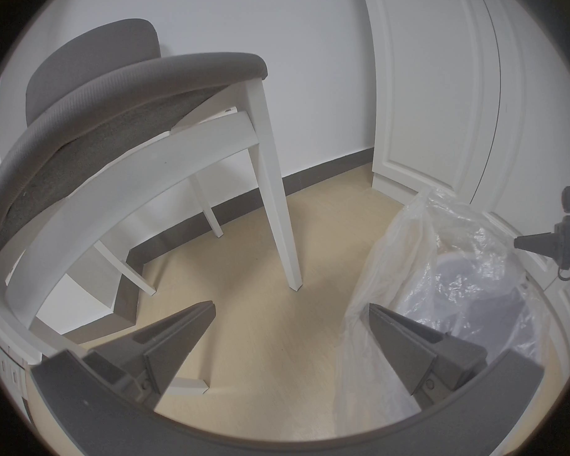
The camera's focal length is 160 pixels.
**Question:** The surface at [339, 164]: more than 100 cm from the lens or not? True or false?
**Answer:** False.

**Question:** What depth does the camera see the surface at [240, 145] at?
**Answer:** About 15.1 cm.

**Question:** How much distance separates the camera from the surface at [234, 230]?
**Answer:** About 61.5 cm.

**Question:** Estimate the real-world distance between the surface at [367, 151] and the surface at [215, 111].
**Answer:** About 93.1 cm.

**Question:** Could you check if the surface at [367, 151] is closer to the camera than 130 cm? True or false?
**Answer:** True.

